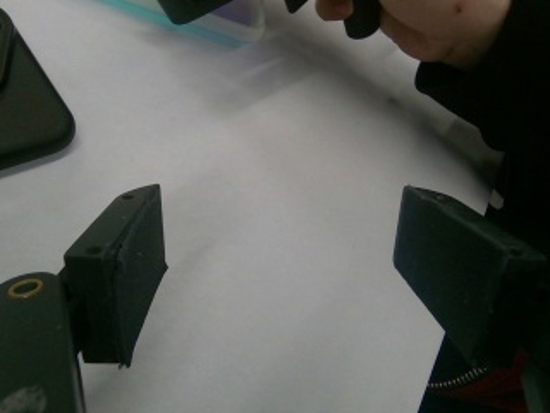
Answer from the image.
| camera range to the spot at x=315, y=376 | 0.162 meters |
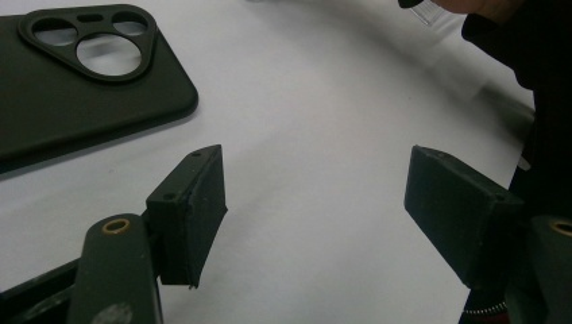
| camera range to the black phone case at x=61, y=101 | 0.133 meters |
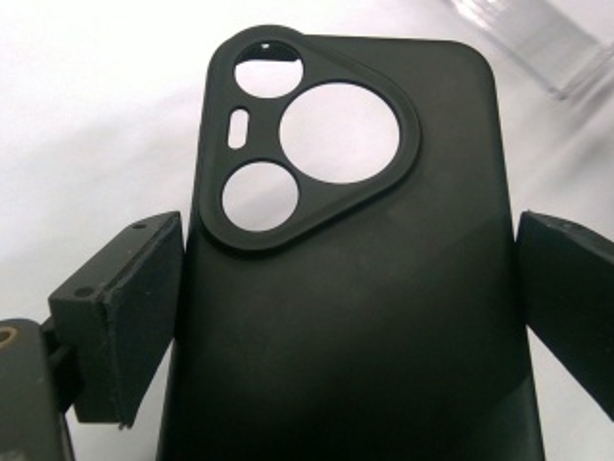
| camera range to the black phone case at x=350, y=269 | 0.089 meters |
